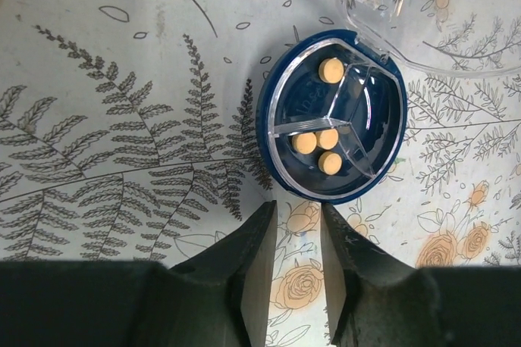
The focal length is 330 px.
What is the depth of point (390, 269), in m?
0.075
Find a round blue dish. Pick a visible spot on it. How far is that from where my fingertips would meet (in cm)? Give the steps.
Where the fingertips would meet: pixel (297, 209), depth ≈ 14.9 cm
Round blue dish: pixel (359, 106), depth ≈ 14.4 cm
Forward = object depth - fingertip depth = 14.4 - 14.9 = -0.5 cm
Right of the fingertips ≈ 2.8 cm
Down from the fingertips ≈ -4.6 cm
Total distance = sqrt(forward^2 + right^2 + down^2) = sqrt((-0.5)^2 + 2.8^2 + (-4.6)^2) = 5.4 cm
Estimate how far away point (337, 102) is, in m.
0.139
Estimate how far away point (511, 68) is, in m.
0.210
